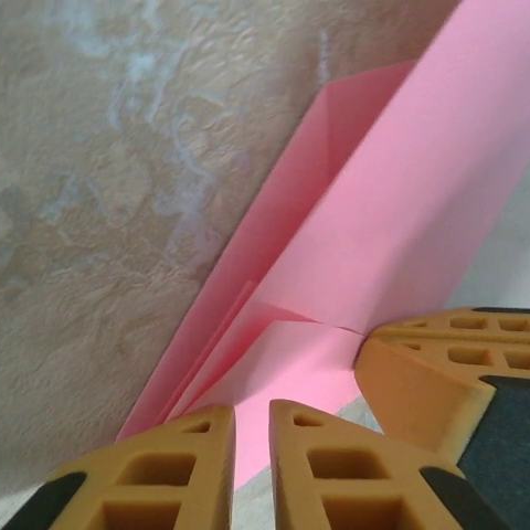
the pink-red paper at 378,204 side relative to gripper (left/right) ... Right.
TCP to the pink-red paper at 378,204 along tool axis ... 1in.
